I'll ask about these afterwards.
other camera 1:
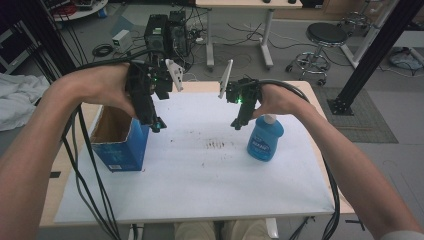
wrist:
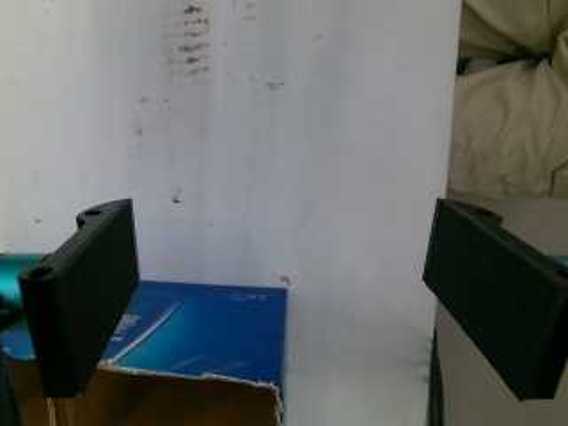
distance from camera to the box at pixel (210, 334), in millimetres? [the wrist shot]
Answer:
285
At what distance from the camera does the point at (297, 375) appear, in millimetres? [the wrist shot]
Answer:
403
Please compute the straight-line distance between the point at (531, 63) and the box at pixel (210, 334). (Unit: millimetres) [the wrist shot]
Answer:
518
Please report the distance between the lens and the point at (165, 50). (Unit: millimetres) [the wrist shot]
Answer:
359
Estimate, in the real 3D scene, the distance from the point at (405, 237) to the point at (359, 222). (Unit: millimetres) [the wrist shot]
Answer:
45
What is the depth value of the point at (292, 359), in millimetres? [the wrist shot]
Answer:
400
